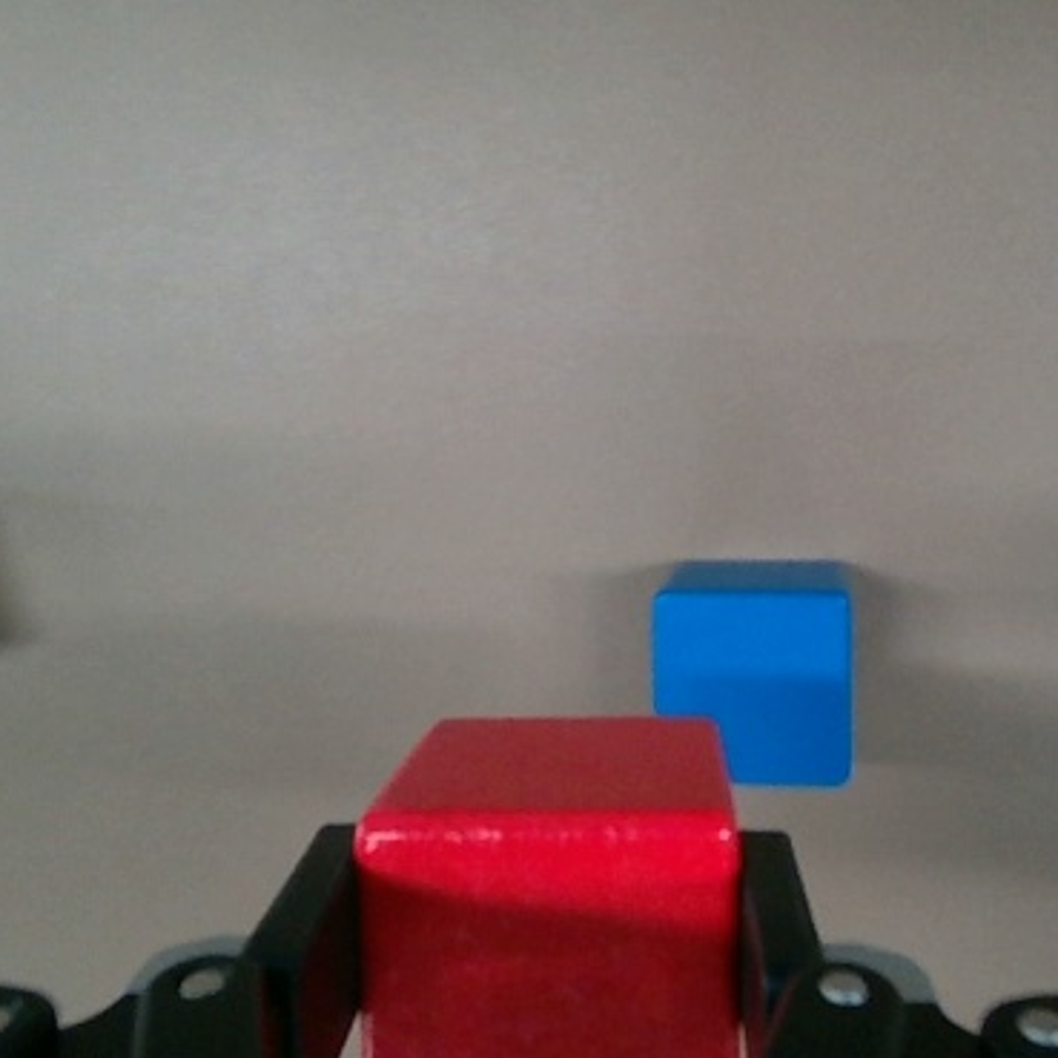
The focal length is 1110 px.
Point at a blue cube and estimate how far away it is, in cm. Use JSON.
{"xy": [758, 666], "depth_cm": 27.3}
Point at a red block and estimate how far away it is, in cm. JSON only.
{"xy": [546, 976], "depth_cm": 14.5}
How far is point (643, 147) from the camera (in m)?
0.31
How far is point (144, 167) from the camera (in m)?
0.34
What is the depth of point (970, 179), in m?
0.30
